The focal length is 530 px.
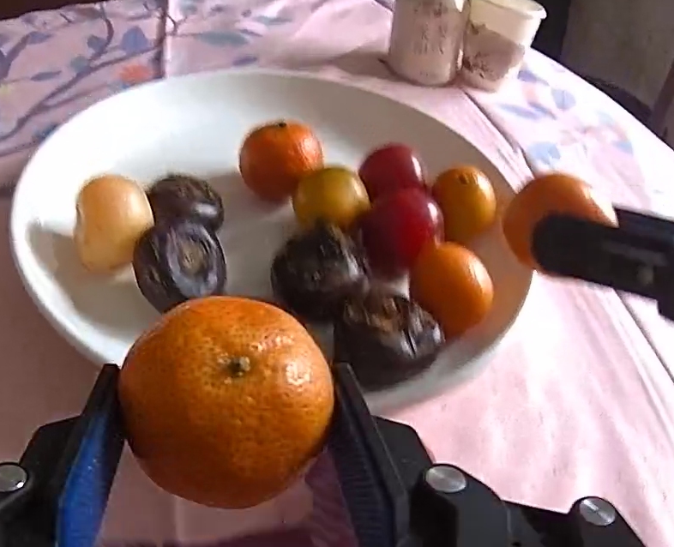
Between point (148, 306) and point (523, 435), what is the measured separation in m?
0.172

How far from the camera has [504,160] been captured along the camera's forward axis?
366mm

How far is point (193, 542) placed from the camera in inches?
6.27

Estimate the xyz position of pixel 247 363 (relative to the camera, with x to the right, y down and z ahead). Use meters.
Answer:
(-0.017, 0.017, 0.100)

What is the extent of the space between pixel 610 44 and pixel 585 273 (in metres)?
1.612

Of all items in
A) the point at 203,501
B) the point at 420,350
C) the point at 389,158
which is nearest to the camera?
the point at 203,501

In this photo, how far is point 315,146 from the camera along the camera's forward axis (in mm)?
267

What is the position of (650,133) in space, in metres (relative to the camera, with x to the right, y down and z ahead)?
(0.313, -0.127, 0.436)

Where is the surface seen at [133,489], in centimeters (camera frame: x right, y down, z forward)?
(-6.9, 7.9, 16.7)

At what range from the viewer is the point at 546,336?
0.256m

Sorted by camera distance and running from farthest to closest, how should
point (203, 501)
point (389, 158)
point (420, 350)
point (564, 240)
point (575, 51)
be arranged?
point (575, 51)
point (389, 158)
point (420, 350)
point (564, 240)
point (203, 501)

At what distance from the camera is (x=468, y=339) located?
21.5 cm

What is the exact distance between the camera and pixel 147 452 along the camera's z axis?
0.317 ft

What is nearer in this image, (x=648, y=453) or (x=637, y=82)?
(x=648, y=453)

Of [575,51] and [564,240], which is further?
[575,51]

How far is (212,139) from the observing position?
309mm

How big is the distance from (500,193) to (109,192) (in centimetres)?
20.1

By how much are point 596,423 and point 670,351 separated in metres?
0.083

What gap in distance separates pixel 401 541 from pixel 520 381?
0.583ft

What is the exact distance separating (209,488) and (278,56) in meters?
0.410

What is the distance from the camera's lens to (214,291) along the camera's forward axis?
8.25 inches

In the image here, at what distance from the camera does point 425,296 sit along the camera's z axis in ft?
0.708

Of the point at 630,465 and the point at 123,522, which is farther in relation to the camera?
the point at 630,465
